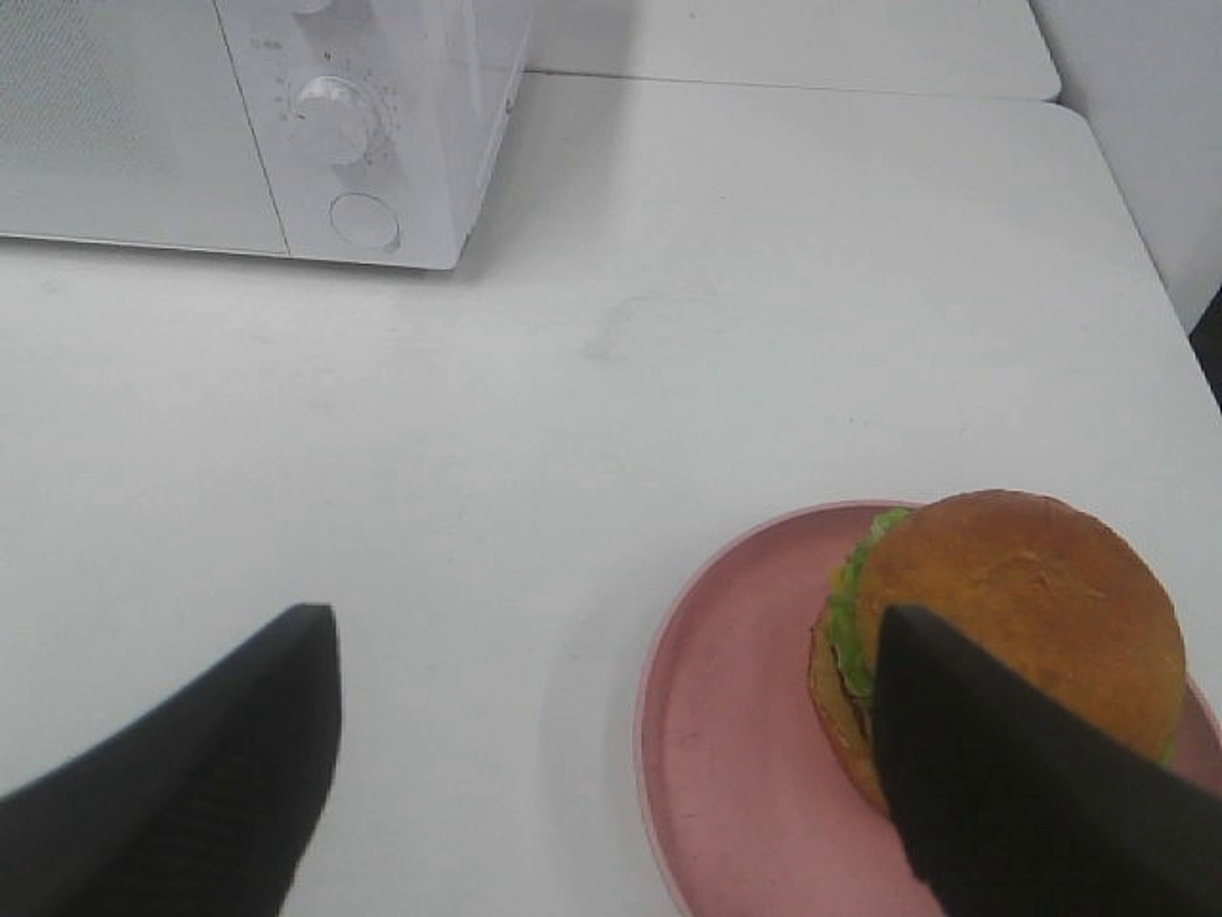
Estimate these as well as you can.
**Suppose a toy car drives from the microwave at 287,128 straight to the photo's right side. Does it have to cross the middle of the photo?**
yes

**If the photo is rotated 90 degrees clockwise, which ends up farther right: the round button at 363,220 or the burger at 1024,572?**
the round button

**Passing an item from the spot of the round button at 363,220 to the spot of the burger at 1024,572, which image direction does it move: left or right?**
right

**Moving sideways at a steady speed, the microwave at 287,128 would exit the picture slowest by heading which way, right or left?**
right

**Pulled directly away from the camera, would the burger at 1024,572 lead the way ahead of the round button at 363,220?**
no

